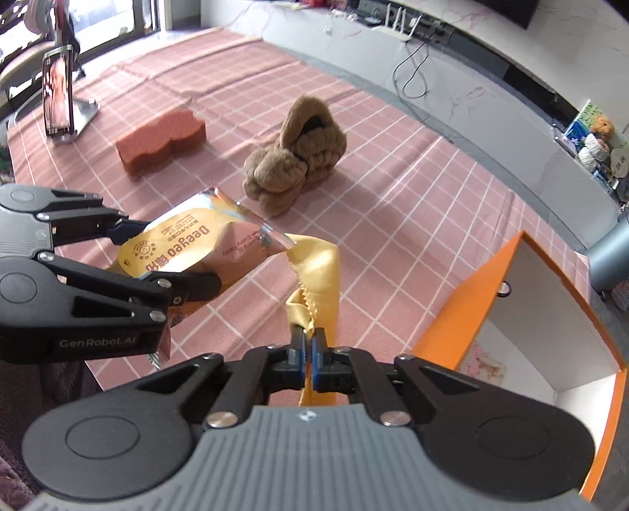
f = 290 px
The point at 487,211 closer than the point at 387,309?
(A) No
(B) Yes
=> A
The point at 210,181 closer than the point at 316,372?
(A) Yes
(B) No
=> B
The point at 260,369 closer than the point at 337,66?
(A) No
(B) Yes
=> B
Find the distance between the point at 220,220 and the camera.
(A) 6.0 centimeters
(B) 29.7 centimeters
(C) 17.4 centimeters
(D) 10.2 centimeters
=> C
